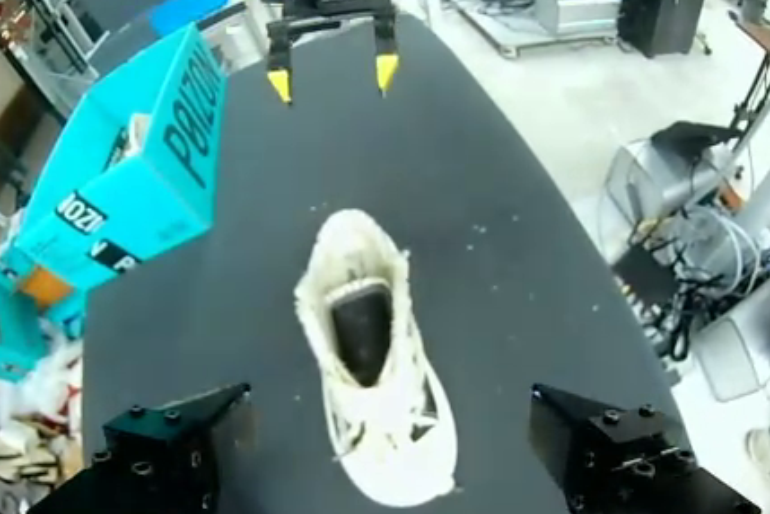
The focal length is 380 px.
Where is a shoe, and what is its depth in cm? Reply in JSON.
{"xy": [392, 434], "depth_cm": 24.2}
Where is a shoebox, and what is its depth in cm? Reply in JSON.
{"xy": [110, 209], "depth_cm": 36.2}
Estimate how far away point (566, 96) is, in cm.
148.7
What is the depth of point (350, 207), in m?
0.428
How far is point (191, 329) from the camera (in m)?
0.392
